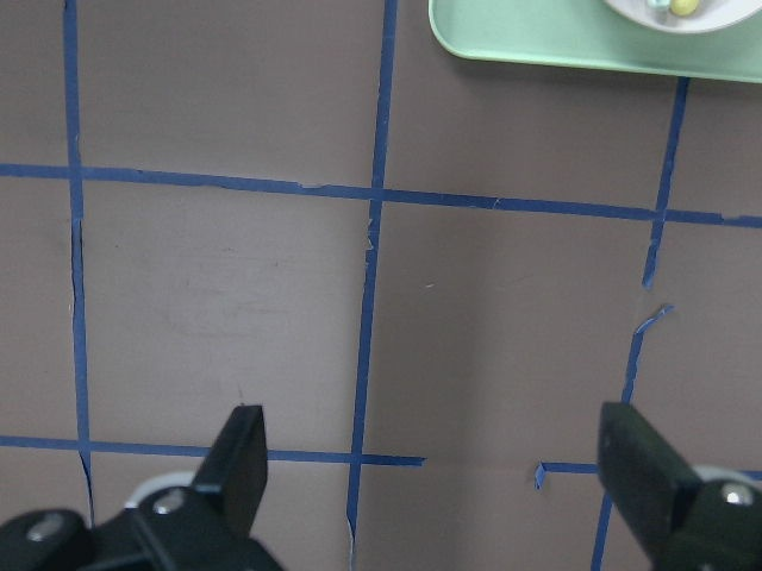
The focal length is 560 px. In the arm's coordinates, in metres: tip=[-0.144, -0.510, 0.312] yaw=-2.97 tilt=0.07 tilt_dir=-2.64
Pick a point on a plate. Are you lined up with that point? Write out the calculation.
Plate: pixel (699, 23)
Where the gripper would land: (388, 261)
Error right in the picture ≈ 0.245 m
Error up in the picture ≈ 0.182 m
Picture right, in the arm's axes = (cos(yaw), sin(yaw)) = (cos(-2.97), sin(-2.97)) = (-0.985, -0.171)
Picture up, in the arm's axes = (-sin(yaw), cos(yaw)) = (0.171, -0.985)
Move = error right * picture right + error up * picture up = 0.245 * (-0.985, -0.171) + 0.182 * (0.171, -0.985) = (-0.210, -0.221) m
Target = tip + move = (-0.144, -0.510) + (-0.210, -0.221) = (-0.354, -0.731) m
Distance to move = sqrt((-0.210)^2 + (-0.221)^2) = 0.305 m
Lined up (within 0.02 m)? 0.305 >= 0.02, so no
